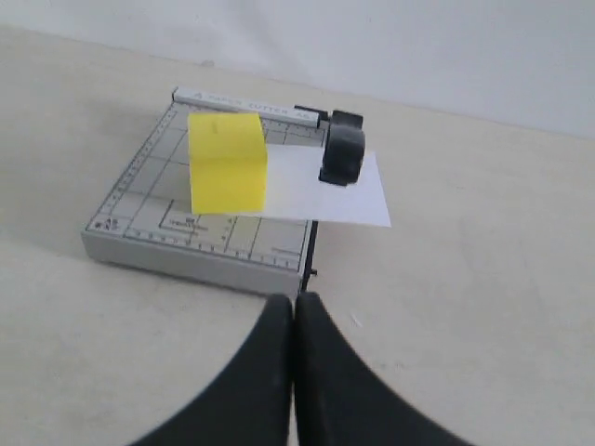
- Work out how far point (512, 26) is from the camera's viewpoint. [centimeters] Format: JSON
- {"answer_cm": 55.3}
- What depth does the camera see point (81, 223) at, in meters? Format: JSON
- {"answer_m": 0.420}
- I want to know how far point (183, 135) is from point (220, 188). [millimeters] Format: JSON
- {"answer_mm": 127}
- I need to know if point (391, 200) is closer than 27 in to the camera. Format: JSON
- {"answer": true}
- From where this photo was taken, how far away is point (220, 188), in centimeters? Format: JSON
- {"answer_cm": 37.2}
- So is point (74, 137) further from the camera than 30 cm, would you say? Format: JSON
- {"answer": true}
